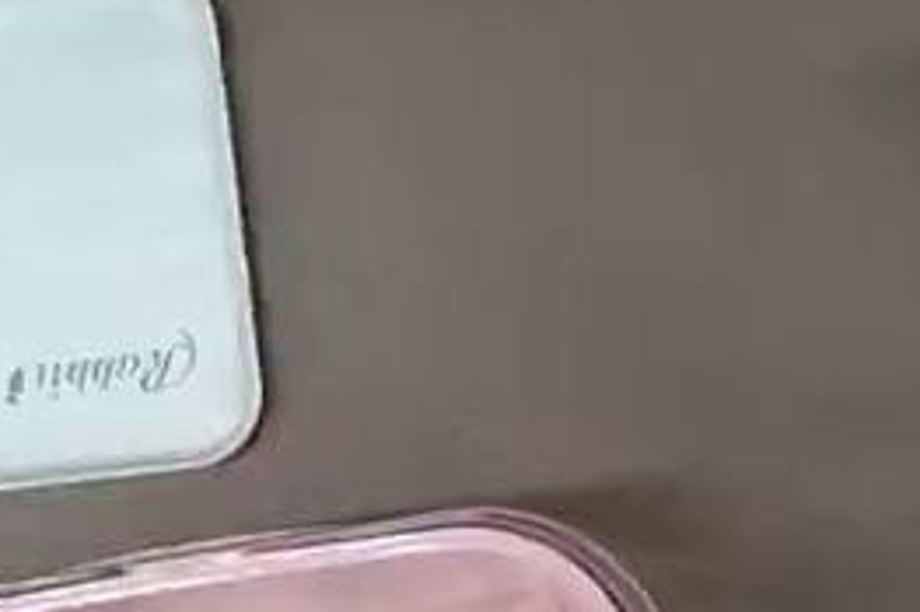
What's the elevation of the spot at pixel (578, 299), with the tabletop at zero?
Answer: 0.0 centimeters
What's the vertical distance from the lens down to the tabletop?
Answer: 60.3 centimeters
